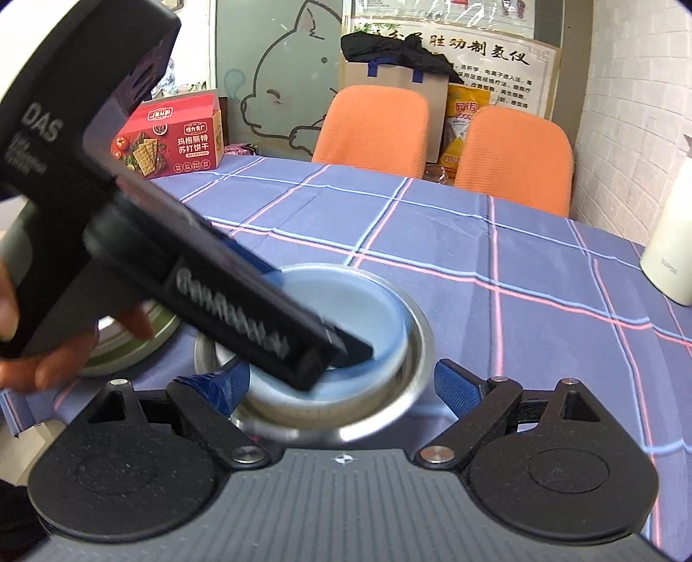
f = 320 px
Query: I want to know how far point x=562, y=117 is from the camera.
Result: roughly 104.4 centimetres
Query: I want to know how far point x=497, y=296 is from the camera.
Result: roughly 30.6 centimetres
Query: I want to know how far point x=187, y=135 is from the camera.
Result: roughly 53.7 centimetres
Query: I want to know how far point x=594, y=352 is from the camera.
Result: roughly 24.1 centimetres
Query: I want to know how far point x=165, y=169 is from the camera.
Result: roughly 56.4 centimetres
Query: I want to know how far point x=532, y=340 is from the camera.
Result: roughly 25.6 centimetres
